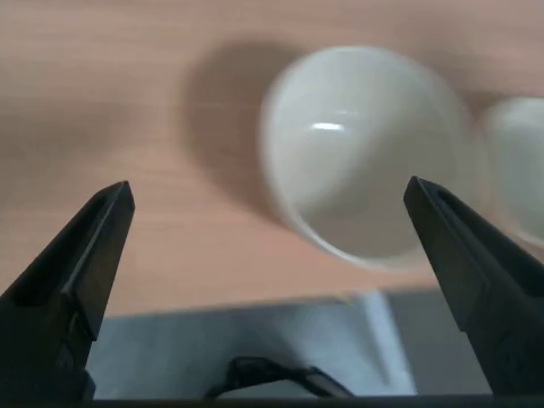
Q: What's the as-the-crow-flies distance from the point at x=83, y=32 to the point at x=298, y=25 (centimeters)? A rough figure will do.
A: about 18 cm
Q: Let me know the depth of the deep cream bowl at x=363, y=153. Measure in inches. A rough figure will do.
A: about 12 in
